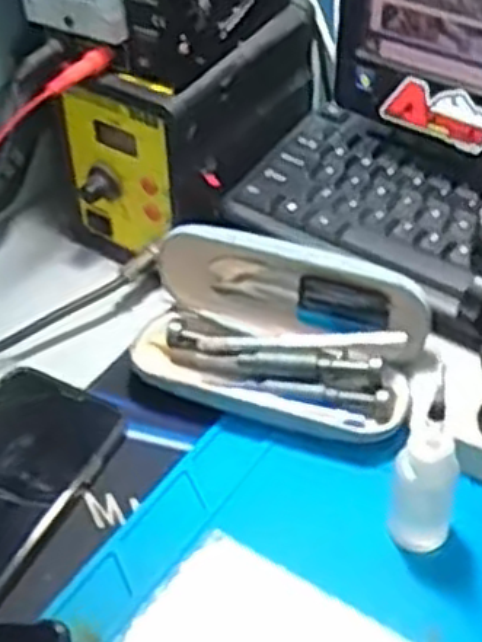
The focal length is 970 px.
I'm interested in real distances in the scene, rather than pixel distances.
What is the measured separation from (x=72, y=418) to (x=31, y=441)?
25 millimetres

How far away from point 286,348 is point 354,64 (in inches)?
7.00

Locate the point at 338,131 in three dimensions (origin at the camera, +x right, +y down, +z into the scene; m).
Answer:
(0.065, -0.125, 0.638)

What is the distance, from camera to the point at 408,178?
1.986 feet

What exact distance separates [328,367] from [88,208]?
195mm

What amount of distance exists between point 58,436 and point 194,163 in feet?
0.587

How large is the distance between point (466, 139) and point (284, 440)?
20.4 cm

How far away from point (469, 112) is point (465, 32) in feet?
0.146

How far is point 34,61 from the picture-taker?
548 millimetres

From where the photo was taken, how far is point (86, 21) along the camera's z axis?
52.9 cm

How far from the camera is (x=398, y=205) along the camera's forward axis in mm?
590

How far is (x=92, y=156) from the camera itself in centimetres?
59.2

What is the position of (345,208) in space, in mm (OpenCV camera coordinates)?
(65, -69, 594)

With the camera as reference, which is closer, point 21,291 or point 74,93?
point 74,93

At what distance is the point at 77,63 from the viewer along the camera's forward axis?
1.758ft

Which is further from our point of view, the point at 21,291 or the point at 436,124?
the point at 21,291

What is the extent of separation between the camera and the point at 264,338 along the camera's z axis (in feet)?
1.812

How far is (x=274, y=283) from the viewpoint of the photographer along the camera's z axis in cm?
60.6

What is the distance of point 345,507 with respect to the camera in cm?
50.7

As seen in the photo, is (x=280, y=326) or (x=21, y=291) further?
(x=21, y=291)

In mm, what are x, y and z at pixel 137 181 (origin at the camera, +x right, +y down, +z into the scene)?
(-62, -85, 589)
